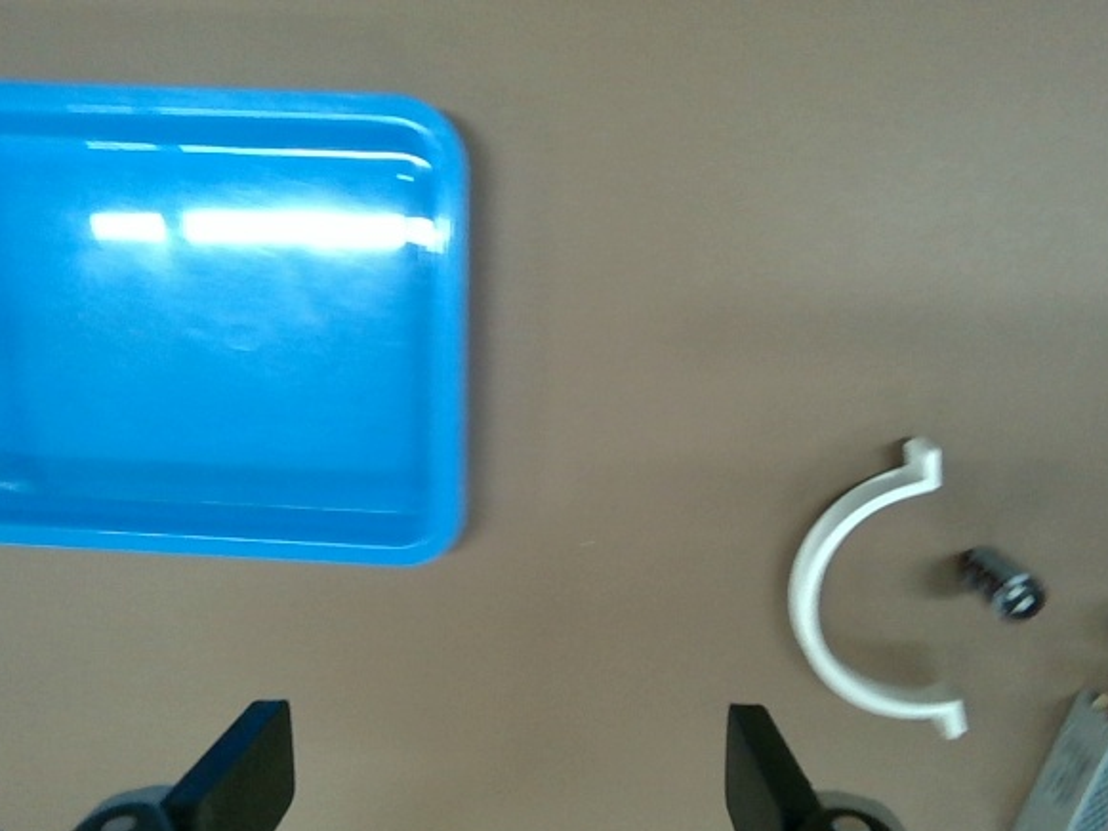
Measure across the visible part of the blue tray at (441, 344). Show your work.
Actual size: about 26.7 cm
Opposite edges: (192, 554), (209, 89)
Apparent size = sqrt((209 - 192)^2 + (554 - 89)^2) = 465 px
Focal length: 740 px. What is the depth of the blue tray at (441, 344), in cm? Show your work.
Depth = focal length * actual size / apparent size = 740 * 26.7 / 465 = 42.5 cm
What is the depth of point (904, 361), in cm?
43.8
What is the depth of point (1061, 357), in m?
0.43
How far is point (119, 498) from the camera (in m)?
0.48
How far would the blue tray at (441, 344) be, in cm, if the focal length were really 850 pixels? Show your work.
Depth = focal length * actual size / apparent size = 850 * 26.7 / 465 = 48.8 cm
